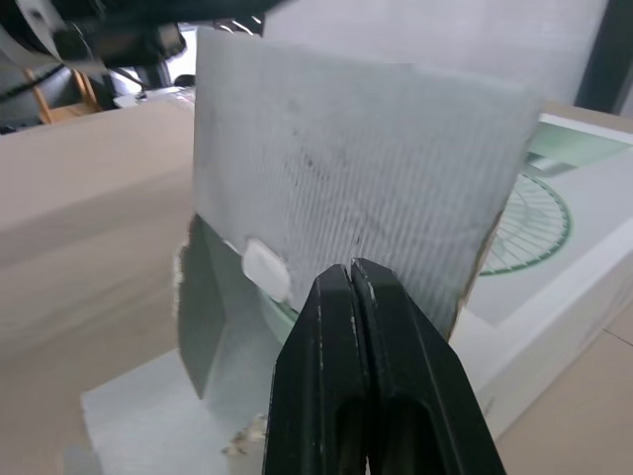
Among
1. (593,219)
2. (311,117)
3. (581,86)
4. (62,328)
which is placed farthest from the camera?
(581,86)

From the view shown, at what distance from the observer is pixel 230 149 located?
0.158 metres

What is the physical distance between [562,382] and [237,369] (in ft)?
0.544

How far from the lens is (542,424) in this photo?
176 millimetres

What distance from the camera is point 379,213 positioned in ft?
0.331

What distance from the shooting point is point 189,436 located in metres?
0.181

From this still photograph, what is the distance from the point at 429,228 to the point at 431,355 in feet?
0.112

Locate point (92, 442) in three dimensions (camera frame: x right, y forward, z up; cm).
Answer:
(-10.4, 18.2, -9.5)

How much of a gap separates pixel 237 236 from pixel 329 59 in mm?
82

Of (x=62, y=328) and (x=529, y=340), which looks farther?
(x=62, y=328)

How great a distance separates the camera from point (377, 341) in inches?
2.59

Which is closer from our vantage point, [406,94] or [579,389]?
[406,94]

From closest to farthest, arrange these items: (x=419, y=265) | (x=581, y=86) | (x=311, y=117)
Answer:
1. (x=419, y=265)
2. (x=311, y=117)
3. (x=581, y=86)

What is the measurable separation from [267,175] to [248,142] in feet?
0.058

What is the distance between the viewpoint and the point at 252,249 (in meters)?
0.147

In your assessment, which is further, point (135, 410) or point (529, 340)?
point (135, 410)

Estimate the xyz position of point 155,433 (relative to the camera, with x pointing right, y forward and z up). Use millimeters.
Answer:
(-75, 183, -91)

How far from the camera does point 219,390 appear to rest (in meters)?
0.199

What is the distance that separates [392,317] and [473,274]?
0.026 meters

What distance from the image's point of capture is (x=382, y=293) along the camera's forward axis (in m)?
0.076

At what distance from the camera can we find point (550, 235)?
15.9 centimetres

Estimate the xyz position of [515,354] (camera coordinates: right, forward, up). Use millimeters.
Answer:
(65, 123, -36)

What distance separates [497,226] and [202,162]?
139mm
